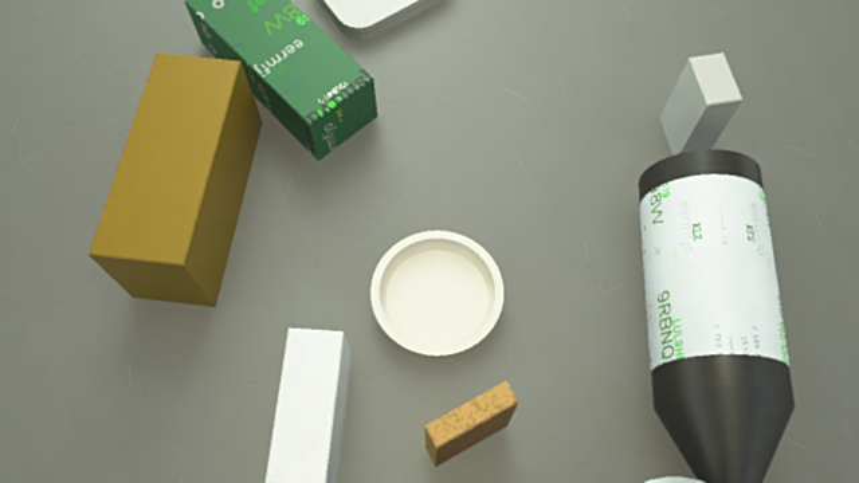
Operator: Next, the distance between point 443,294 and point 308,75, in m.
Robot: 0.15 meters
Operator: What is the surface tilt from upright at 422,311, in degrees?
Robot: 90 deg
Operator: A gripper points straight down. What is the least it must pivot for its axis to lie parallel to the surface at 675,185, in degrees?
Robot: 49 deg
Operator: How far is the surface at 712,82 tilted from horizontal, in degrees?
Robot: 0 deg
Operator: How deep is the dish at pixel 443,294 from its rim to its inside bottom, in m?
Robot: 0.01 meters
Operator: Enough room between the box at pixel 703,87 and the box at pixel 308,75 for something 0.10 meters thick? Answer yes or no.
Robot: yes
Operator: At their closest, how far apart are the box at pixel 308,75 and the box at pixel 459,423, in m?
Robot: 0.18 meters
